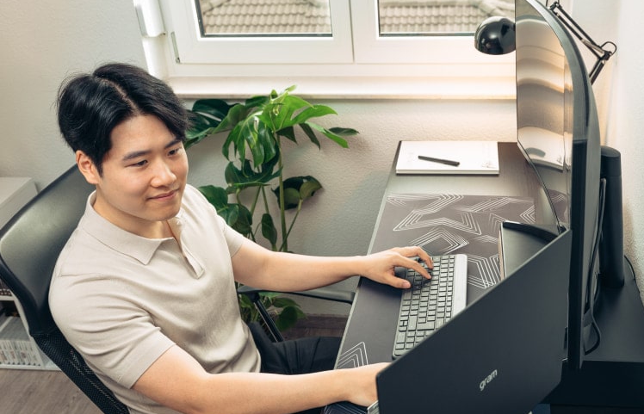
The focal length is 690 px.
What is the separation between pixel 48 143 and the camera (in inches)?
99.3

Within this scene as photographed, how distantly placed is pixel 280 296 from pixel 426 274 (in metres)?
1.11

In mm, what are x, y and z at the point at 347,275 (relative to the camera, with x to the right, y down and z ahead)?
(59, 159, 1595)

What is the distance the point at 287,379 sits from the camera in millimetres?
1241

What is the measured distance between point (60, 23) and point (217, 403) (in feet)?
5.20

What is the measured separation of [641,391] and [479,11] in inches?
55.2

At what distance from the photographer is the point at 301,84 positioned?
2.34 metres

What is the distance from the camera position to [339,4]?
2.25m

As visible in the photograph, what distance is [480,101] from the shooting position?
7.14 feet

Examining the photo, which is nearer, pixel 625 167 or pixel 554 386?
pixel 554 386

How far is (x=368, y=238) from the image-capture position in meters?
2.50

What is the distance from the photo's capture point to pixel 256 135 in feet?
6.75

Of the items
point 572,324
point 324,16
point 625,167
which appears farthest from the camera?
point 324,16

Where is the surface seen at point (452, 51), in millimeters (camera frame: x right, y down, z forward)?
(422, -503, 2239)

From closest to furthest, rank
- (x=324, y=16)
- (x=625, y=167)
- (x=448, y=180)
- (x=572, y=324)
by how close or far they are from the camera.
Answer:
(x=572, y=324), (x=625, y=167), (x=448, y=180), (x=324, y=16)

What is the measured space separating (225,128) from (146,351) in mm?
1155

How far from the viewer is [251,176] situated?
2.23 m

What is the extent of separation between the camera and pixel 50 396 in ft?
7.96

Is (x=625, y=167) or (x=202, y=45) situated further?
(x=202, y=45)

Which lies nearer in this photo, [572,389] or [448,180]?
[572,389]

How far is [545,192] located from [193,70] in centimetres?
144

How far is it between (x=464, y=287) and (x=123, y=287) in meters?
0.67

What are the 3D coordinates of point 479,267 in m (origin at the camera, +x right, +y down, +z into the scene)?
(0.34, 0.13, 1.50)
